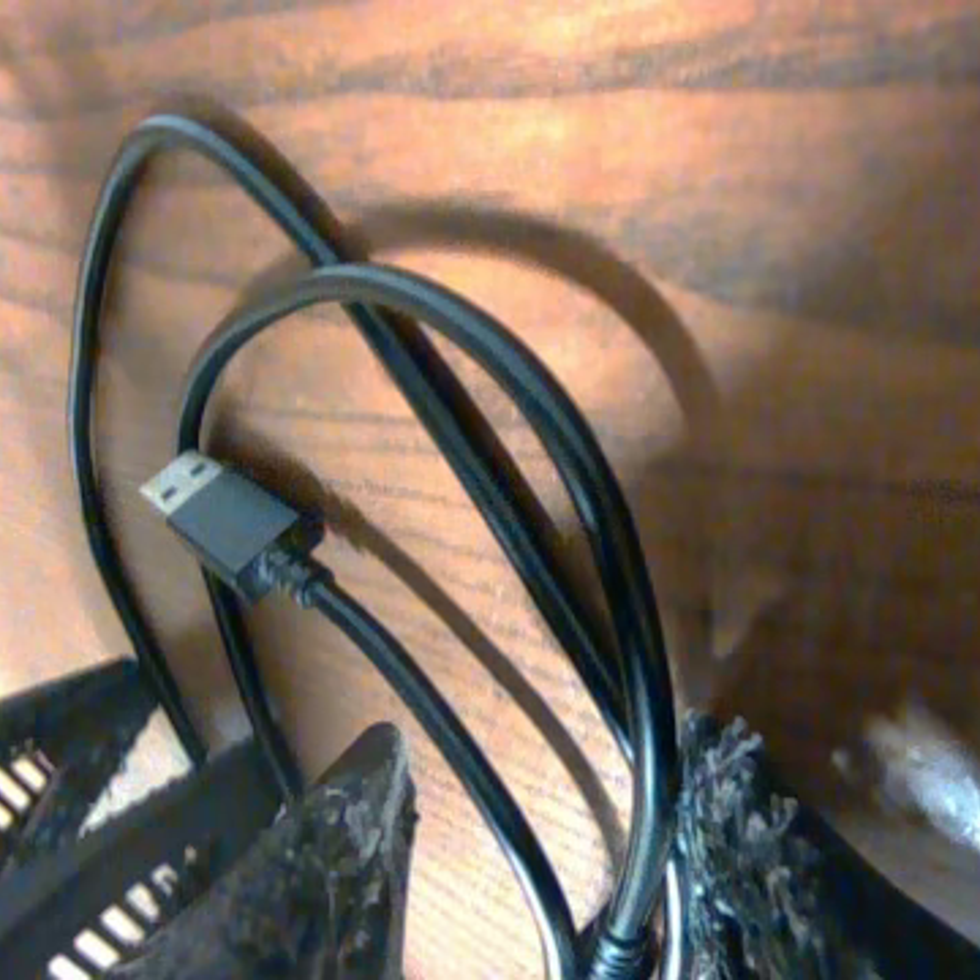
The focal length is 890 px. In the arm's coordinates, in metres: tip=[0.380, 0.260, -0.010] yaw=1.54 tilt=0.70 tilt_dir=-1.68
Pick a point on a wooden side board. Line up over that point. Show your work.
Wooden side board: pixel (948, 268)
Going straight down, the gripper lands at: (614, 755)
Offset right in the image ≈ 0.029 m
Offset up in the image ≈ 0.059 m
Image right, in the arm's axes = (cos(yaw), sin(yaw)) = (cos(1.54), sin(1.54)) = (0.031, 1.000)
Image up, in the arm's axes = (-sin(yaw), cos(yaw)) = (-1.000, 0.031)
Move = offset right · image right + offset up · image up = 0.029 · (0.031, 1.000) + 0.059 · (-1.000, 0.031) = (-0.058, 0.031) m
New position = tip + move = (0.380, 0.260) + (-0.058, 0.031) = (0.322, 0.291) m
Length of the move = √((-0.058)² + 0.031²) = 0.066 m
Lined up already (within 0.02 m)? 0.066 ≥ 0.02, so no
